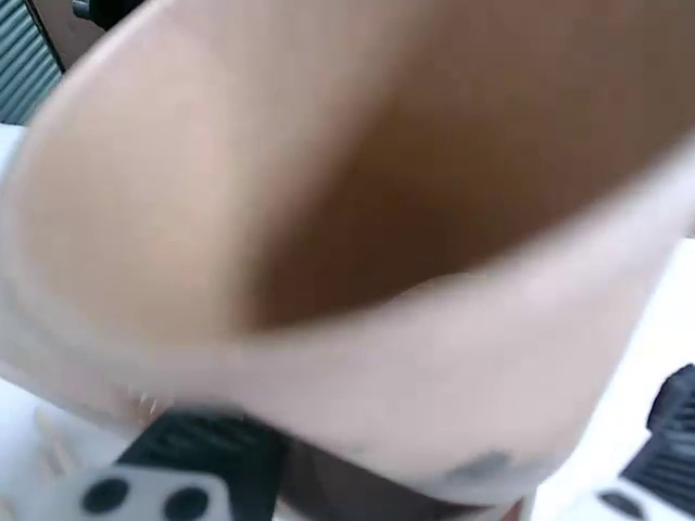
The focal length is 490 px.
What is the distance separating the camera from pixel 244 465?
0.273 ft

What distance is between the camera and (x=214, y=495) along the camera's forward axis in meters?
0.073

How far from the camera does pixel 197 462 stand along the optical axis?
82 mm

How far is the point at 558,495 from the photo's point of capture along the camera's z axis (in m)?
0.261

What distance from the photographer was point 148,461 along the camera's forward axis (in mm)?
81

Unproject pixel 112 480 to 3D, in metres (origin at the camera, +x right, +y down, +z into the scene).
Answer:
(-0.034, 0.034, 0.074)

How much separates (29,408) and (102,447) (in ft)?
0.160

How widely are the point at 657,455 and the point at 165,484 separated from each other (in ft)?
0.254

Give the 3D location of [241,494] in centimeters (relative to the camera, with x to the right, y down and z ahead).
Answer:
(-1.6, 3.8, 7.8)

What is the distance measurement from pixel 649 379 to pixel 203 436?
0.299m

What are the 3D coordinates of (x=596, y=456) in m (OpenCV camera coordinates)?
(0.140, 0.112, 0.272)

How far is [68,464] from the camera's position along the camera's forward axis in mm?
259

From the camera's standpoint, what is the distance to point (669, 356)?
0.305 m

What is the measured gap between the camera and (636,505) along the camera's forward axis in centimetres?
7.2

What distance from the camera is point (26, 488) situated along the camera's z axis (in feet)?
0.824
